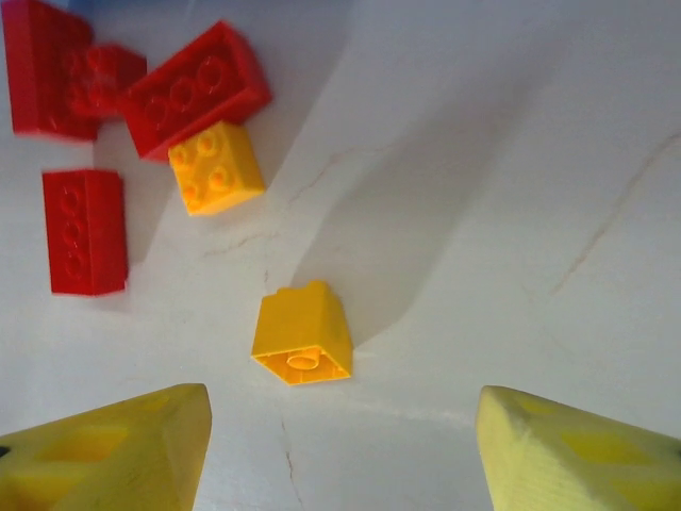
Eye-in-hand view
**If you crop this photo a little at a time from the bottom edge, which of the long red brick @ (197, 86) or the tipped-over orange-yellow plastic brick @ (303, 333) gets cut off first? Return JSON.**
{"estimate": "the tipped-over orange-yellow plastic brick"}

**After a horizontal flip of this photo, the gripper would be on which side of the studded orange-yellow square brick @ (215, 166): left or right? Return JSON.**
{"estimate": "left"}

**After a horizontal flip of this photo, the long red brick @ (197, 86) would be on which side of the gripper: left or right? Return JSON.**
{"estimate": "right"}

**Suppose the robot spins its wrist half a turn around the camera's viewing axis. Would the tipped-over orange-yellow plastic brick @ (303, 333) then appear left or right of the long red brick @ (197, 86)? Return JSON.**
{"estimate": "left"}

